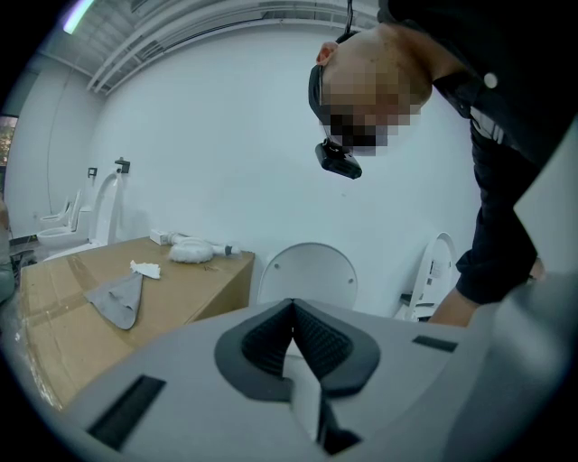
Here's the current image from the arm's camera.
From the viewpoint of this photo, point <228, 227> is 67.2 cm away.
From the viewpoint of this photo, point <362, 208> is 63.3 cm away.
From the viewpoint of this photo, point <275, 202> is 64.6 cm away.
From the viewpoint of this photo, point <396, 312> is 70.5 cm away.
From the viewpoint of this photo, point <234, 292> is 46.4 cm away.
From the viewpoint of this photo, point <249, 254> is 68.0 cm away.
